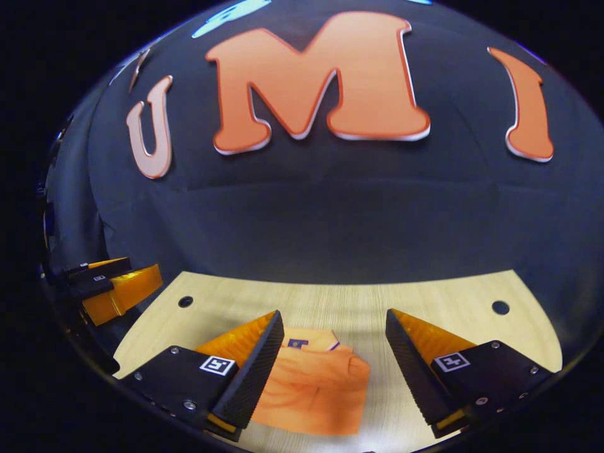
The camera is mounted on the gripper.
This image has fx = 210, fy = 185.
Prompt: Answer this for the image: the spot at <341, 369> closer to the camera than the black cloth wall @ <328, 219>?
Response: Yes

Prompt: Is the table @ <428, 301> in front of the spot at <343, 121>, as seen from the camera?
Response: No

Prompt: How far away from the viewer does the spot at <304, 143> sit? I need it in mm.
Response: Approx. 296 mm

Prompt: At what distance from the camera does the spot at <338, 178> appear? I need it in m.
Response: Approx. 0.318 m

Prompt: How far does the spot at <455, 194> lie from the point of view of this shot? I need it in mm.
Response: Approx. 271 mm

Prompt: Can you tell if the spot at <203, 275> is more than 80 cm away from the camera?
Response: No

